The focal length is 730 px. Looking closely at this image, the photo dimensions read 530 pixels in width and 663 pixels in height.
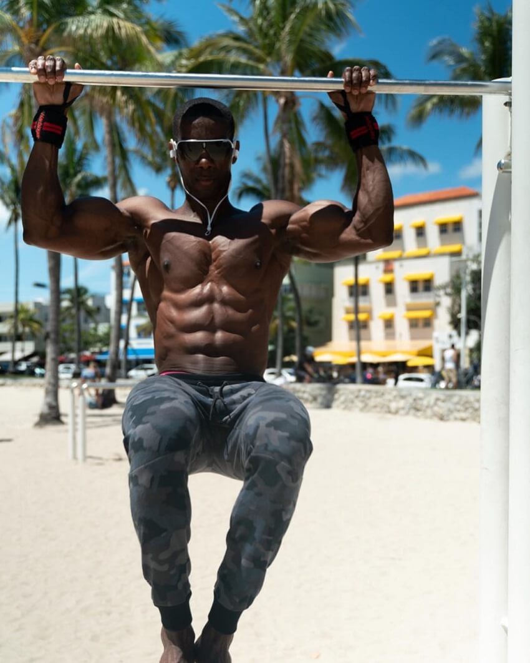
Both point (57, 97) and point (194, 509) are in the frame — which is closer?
point (57, 97)

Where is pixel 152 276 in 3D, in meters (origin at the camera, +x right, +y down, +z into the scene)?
(-0.42, -0.21, 2.73)

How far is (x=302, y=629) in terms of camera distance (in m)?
4.90

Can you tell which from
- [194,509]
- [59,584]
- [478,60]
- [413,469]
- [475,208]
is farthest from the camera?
[475,208]

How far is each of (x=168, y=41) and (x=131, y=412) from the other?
79.5 ft

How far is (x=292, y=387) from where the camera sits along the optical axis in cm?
2069

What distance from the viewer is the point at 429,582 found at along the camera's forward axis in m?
5.80

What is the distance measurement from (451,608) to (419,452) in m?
7.33

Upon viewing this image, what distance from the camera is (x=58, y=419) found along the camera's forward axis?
54.5 ft

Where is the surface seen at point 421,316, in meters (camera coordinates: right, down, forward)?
(9.48, -0.89, 44.28)

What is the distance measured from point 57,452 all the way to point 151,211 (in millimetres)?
10783

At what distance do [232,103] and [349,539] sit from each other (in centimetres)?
1591

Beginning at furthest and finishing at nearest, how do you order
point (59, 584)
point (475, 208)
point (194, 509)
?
point (475, 208) > point (194, 509) > point (59, 584)

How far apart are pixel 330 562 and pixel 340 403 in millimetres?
13074

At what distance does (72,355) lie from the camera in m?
70.8

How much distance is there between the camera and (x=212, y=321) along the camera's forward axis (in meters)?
2.58

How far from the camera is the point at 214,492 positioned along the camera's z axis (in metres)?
9.24

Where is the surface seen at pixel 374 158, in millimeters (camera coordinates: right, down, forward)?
(393, -619, 2629)

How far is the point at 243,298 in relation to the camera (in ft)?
8.59

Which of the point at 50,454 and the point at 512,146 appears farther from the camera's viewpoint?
the point at 50,454

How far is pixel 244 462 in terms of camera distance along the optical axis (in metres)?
2.32

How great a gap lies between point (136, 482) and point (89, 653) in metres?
2.85
